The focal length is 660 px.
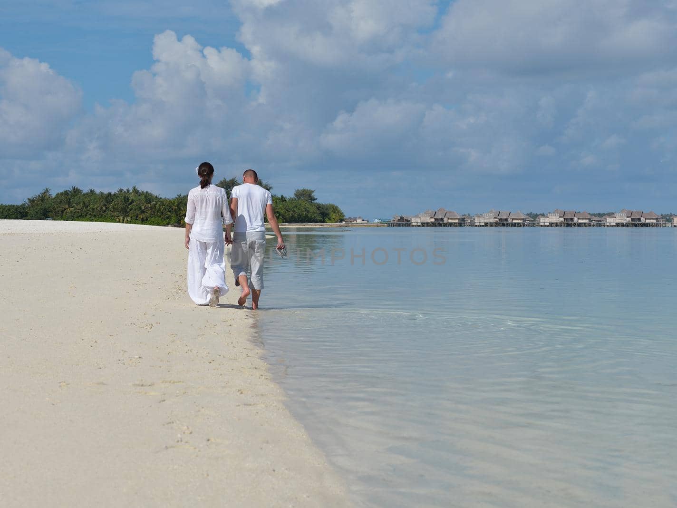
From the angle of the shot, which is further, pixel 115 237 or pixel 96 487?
pixel 115 237

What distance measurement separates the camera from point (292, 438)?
426 centimetres

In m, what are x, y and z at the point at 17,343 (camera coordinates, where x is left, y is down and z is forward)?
(3.10, 0.87, 6.34)

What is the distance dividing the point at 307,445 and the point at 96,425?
1320mm

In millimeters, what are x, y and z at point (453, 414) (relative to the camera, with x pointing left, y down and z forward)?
(-862, 1200, 4923)

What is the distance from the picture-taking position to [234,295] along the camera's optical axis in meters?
12.5

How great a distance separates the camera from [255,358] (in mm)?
6663

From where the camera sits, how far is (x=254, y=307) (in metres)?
10.4

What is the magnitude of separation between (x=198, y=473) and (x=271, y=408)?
139cm

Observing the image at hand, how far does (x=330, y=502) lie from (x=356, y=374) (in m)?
2.86

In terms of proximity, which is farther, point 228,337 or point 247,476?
point 228,337

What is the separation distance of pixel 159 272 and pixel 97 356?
10584mm

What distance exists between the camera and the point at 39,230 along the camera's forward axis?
133 feet

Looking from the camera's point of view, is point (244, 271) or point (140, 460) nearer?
point (140, 460)

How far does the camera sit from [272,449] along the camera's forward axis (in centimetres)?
399

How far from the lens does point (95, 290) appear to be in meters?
11.3

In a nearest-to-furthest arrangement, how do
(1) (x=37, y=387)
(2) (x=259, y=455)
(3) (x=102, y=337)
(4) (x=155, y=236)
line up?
(2) (x=259, y=455) < (1) (x=37, y=387) < (3) (x=102, y=337) < (4) (x=155, y=236)

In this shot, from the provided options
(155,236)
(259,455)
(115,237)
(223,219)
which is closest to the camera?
(259,455)

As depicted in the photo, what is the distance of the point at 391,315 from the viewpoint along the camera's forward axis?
34.5 feet

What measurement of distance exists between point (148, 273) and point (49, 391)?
36.9 feet

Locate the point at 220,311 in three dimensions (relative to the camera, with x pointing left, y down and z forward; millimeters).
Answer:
(1717, 840, 9545)

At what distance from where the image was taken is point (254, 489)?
3.36 metres

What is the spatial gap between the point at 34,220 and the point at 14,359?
64908mm
